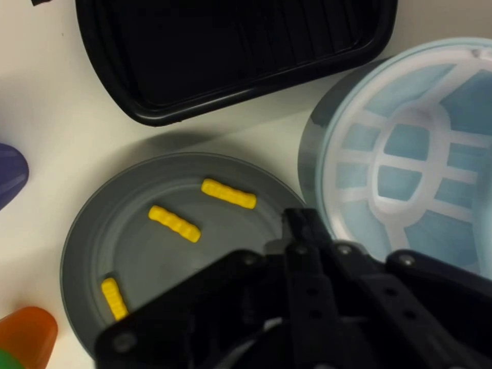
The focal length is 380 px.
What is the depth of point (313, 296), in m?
0.095
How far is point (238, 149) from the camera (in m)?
0.356
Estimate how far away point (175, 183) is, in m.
0.355
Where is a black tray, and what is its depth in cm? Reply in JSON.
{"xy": [190, 57], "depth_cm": 33.3}
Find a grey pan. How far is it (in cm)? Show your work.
Position in the image: (122, 246)
Opposite edges: (61, 291), (262, 169)
Span in the image = sqrt((262 - 61)**2 + (291 - 169)**2) = 235 px
Real span ~ 22.4 cm
Distance from the camera = focal length * real span / span in the image = 380 * 22.4 / 235 = 36.2 cm
